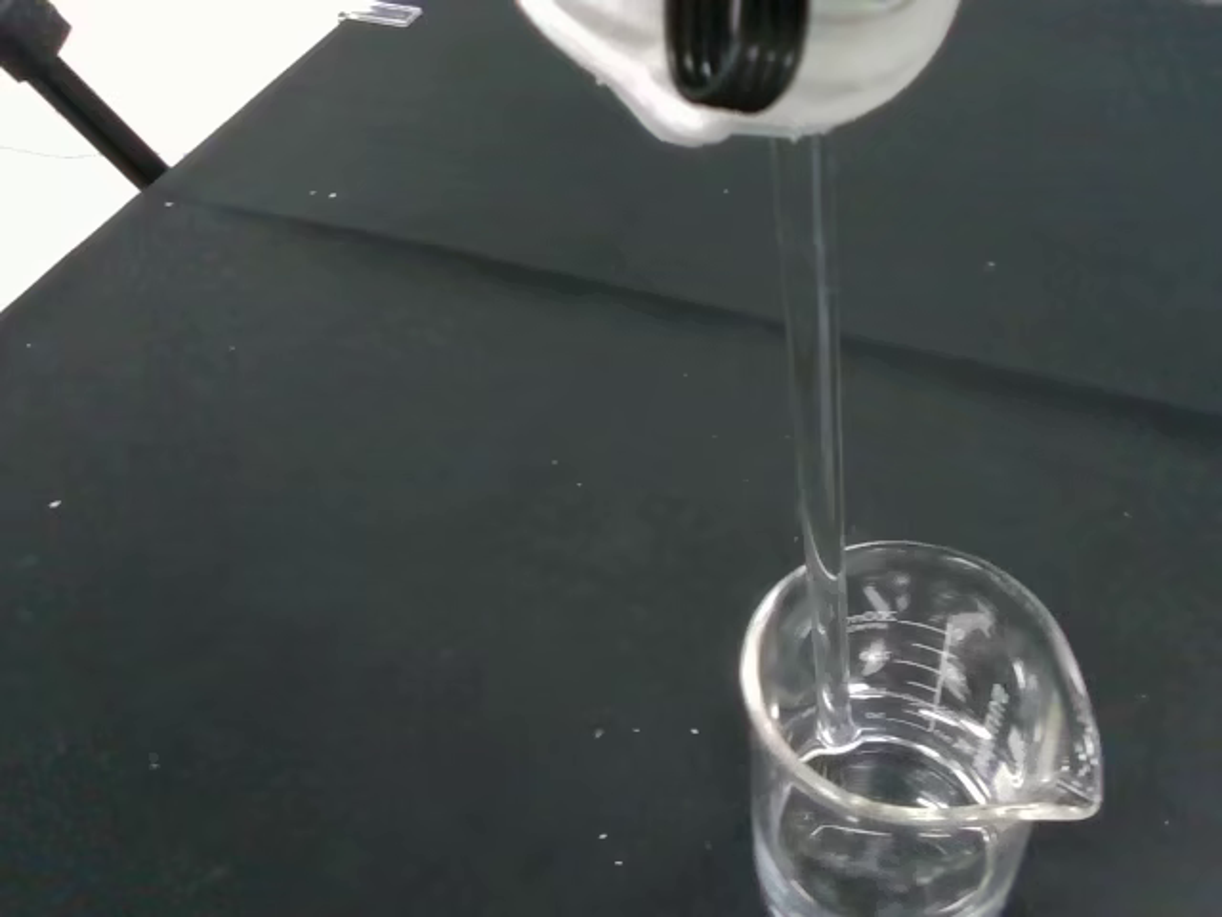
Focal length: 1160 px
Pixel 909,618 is 2.8in above the tabletop.
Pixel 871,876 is 2.3in above the tabletop.
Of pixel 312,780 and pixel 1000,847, pixel 1000,847 is higher.
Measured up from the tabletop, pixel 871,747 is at 0.8in.
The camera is 12.2in above the tabletop.
